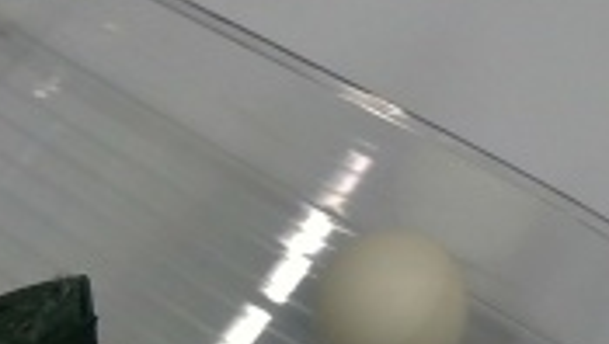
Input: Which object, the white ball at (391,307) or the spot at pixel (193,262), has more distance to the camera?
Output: The spot at pixel (193,262).
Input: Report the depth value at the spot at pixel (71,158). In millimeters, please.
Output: 270 mm.
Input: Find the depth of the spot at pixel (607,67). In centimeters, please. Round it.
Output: 25 cm.
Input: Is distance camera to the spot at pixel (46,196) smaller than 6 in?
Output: No.
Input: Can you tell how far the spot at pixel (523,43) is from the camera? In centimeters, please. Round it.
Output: 26 cm.
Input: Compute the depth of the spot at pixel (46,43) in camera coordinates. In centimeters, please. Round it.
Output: 30 cm.
